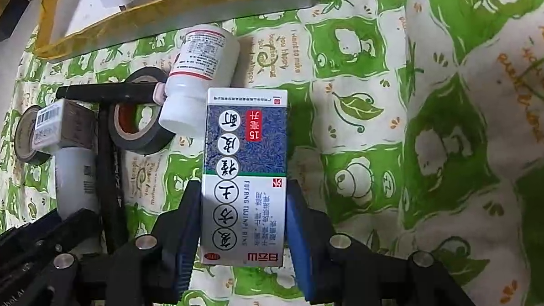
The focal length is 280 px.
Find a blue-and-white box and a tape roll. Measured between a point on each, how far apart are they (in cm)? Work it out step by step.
Blue-and-white box: at (245, 144), depth ≈ 11.4 cm
Tape roll: at (24, 152), depth ≈ 21.9 cm
Difference in the image plane ≈ 22.4 cm
Depth difference = 21.9 − 11.4 = 10.5 cm
Straight-line distance = √(difference in the image plane² + depth difference²) = √(22.4² + 10.5²) = 24.7 cm
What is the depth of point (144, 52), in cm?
21.4
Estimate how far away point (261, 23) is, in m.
0.17
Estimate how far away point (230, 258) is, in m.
0.10
